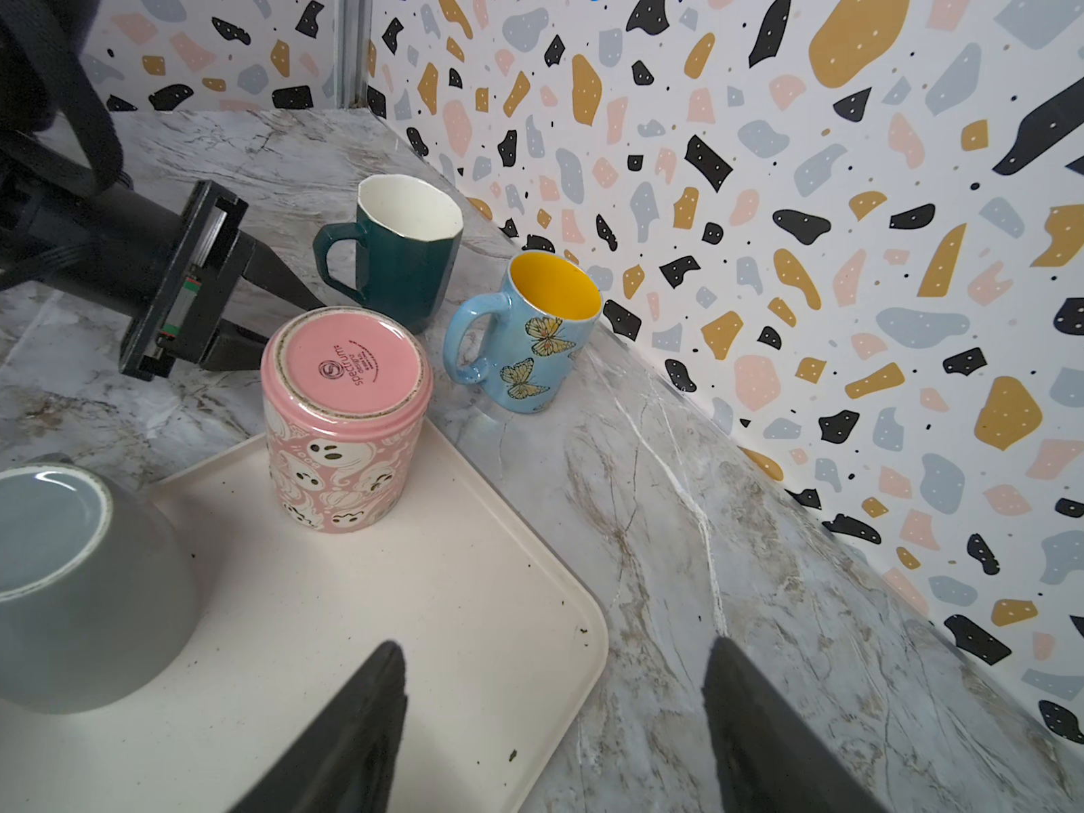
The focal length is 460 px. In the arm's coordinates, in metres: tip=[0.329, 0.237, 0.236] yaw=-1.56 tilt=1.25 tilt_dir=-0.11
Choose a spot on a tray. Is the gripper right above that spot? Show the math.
Tray: pixel (423, 635)
Going straight down, the gripper lands at: (404, 792)
Gap right in the image ≈ -0.005 m, ignoring height (the point only appears right of the landing spot because of the viewpoint)
Gap up in the image ≈ 0.072 m
Image right, in the arm's axes = (cos(yaw), sin(yaw)) = (cos(-1.56), sin(-1.56)) = (0.011, -1.000)
Image up, in the arm's axes = (-sin(yaw), cos(yaw)) = (1.000, 0.011)
Move = gap right × image right + gap up × image up = -0.005 × (0.011, -1.000) + 0.072 × (1.000, 0.011) = (0.072, 0.006) m
New position = tip + move = (0.329, 0.237) + (0.072, 0.006) = (0.401, 0.243) m
Length of the move = √(0.072² + 0.006²) = 0.072 m
Lined up (within 0.02 m)? 0.072 ≥ 0.02, so no
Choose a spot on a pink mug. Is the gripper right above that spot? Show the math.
Pink mug: pixel (345, 435)
Going straight down, the gripper lands at: (404, 792)
Gap right in the image ≈ -0.071 m
Gap up in the image ≈ 0.121 m
Image right, in the arm's axes = (cos(yaw), sin(yaw)) = (cos(-1.56), sin(-1.56)) = (0.011, -1.000)
Image up, in the arm's axes = (-sin(yaw), cos(yaw)) = (1.000, 0.011)
Move = gap right × image right + gap up × image up = -0.071 × (0.011, -1.000) + 0.121 × (1.000, 0.011) = (0.120, 0.072) m
New position = tip + move = (0.329, 0.237) + (0.120, 0.072) = (0.449, 0.309) m
Length of the move = √(0.120² + 0.072²) = 0.140 m
Lined up (within 0.02 m)? 0.140 ≥ 0.02, so no
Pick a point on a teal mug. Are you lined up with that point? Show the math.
Teal mug: pixel (402, 259)
Going straight down, the gripper lands at: (404, 792)
Gap right in the image ≈ -0.079 m
Gap up in the image ≈ 0.295 m
Image right, in the arm's axes = (cos(yaw), sin(yaw)) = (cos(-1.56), sin(-1.56)) = (0.011, -1.000)
Image up, in the arm's axes = (-sin(yaw), cos(yaw)) = (1.000, 0.011)
Move = gap right × image right + gap up × image up = -0.079 × (0.011, -1.000) + 0.295 × (1.000, 0.011) = (0.294, 0.082) m
New position = tip + move = (0.329, 0.237) + (0.294, 0.082) = (0.623, 0.319) m
Length of the move = √(0.294² + 0.082²) = 0.305 m
Lined up (within 0.02 m)? 0.305 ≥ 0.02, so no
